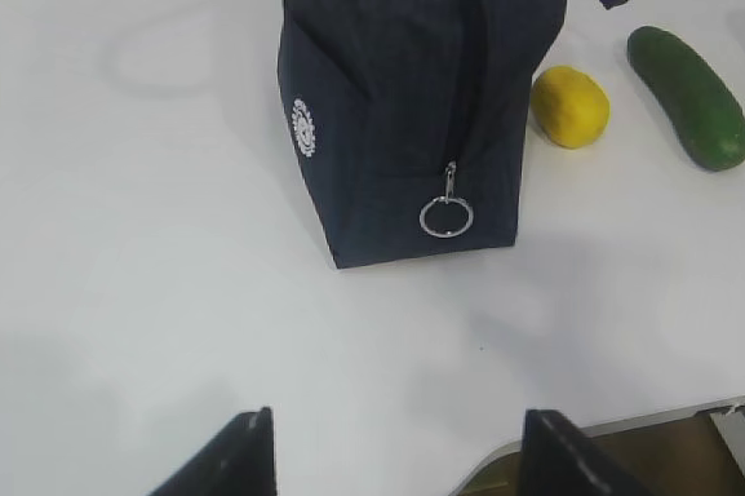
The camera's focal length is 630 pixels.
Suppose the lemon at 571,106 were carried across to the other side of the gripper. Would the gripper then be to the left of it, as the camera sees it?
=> no
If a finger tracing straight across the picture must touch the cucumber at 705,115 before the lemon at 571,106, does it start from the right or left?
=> right
